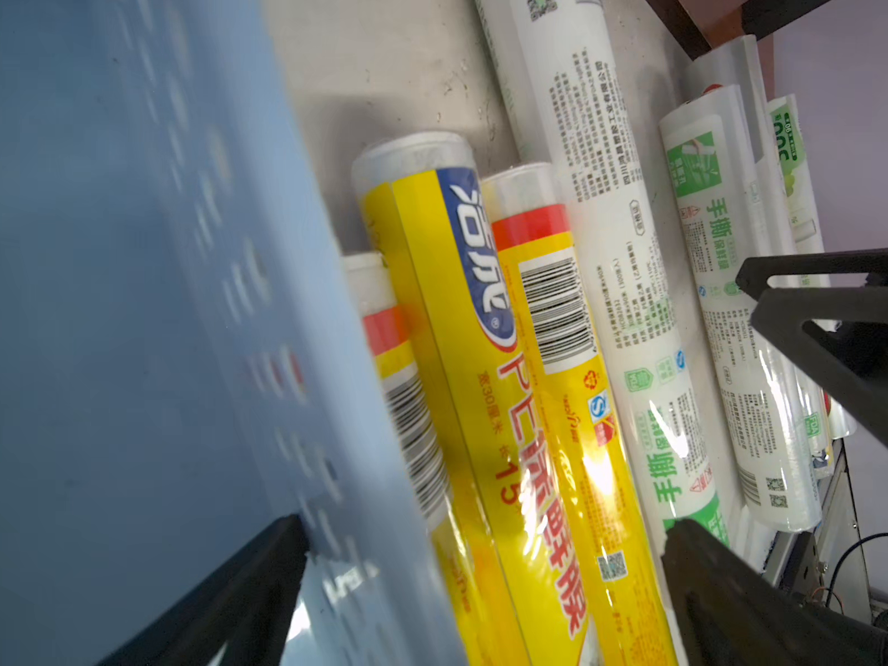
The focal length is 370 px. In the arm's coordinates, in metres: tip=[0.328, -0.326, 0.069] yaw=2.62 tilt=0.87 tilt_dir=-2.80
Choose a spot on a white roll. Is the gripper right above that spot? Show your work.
White roll: pixel (705, 130)
Where the gripper would land: (449, 516)
Offset right in the picture: about 0.188 m
Offset up in the picture: about 0.192 m
Picture right, in the arm's axes = (cos(yaw), sin(yaw)) = (cos(2.62), sin(2.62)) = (-0.867, 0.498)
Picture up, in the arm's axes = (-sin(yaw), cos(yaw)) = (-0.498, -0.867)
Move = offset right * picture right + offset up * picture up = 0.188 * (-0.867, 0.498) + 0.192 * (-0.498, -0.867) = (-0.259, -0.073) m
Goal = tip + move = (0.328, -0.326) + (-0.259, -0.073) = (0.069, -0.399) m
Distance to move = sqrt((-0.259)^2 + (-0.073)^2) = 0.269 m
Lined up (within 0.02 m)? 0.269 >= 0.02, so no
